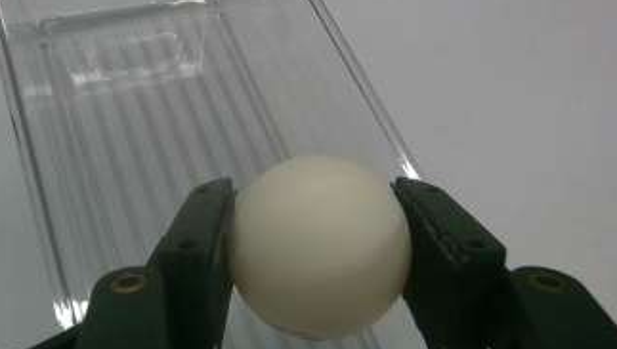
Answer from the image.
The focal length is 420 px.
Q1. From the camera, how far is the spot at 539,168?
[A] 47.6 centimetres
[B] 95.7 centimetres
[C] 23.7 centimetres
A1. [C] 23.7 centimetres

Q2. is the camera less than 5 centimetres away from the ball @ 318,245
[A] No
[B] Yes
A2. [A] No

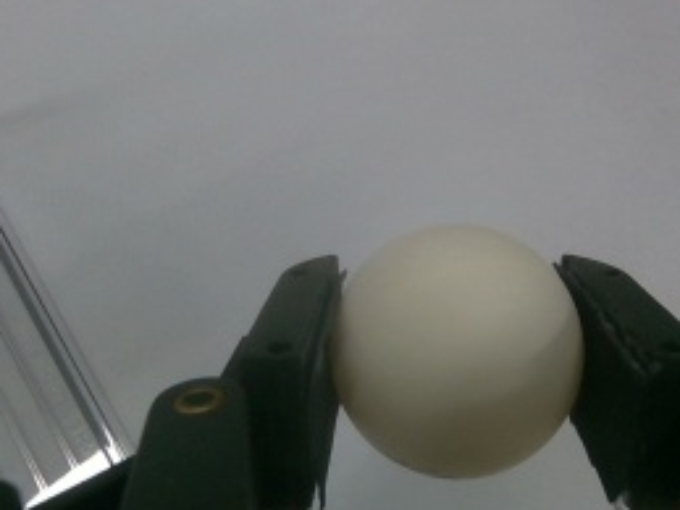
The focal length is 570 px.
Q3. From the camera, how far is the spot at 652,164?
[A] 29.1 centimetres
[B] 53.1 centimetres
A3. [A] 29.1 centimetres

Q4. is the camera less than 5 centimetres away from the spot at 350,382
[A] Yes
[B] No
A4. [B] No

